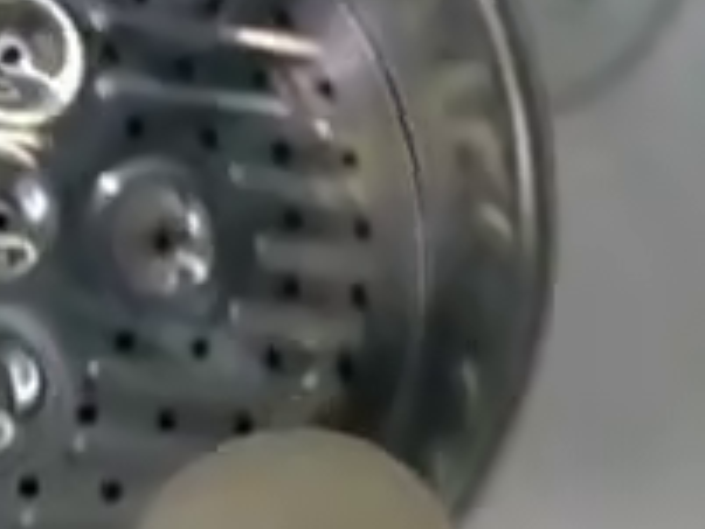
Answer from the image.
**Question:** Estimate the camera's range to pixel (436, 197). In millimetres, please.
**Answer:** It's 365 millimetres away.

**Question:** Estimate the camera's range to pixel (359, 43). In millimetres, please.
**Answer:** It's 370 millimetres away.

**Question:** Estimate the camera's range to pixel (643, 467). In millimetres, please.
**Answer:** It's 575 millimetres away.

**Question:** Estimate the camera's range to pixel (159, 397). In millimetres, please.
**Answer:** It's 337 millimetres away.

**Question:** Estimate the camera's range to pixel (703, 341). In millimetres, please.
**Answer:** It's 603 millimetres away.

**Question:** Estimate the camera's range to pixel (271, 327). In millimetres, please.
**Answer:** It's 353 millimetres away.

